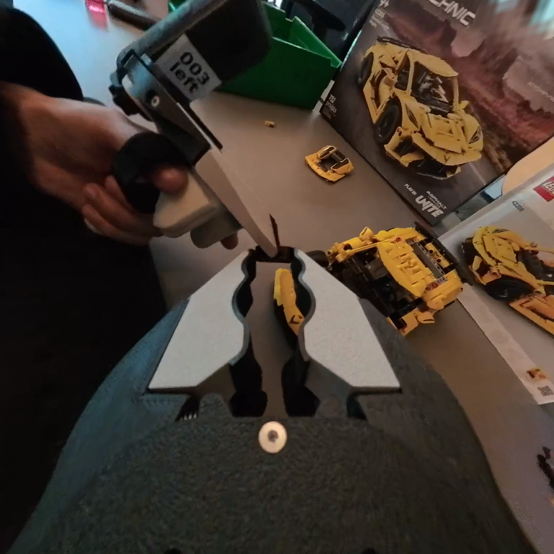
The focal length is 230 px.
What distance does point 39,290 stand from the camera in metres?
0.160

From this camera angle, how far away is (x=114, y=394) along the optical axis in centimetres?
6.1

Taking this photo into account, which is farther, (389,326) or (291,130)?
(291,130)

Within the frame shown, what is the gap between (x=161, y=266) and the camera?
0.222 meters

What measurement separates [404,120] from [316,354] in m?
0.557

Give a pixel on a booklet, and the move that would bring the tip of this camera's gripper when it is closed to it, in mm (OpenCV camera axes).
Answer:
(509, 299), offset (340, 49, 187)

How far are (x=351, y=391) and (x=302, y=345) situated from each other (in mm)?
19

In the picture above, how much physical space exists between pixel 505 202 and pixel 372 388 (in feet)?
1.396

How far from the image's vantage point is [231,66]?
177mm

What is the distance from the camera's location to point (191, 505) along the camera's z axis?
41mm

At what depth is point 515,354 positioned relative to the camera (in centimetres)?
34.0

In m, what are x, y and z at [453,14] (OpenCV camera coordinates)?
(0.278, -0.413, 0.366)

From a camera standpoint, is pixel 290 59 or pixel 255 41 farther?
pixel 290 59

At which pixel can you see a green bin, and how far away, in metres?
[278,69], 0.446 metres

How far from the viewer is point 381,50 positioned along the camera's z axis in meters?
0.443

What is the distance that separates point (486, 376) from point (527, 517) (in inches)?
5.46

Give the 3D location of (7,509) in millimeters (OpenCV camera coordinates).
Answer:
(-128, 110, 110)

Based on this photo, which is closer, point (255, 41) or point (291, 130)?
point (255, 41)

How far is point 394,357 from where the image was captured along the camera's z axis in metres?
0.071

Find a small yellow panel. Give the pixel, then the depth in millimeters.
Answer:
(329,163), 452 millimeters
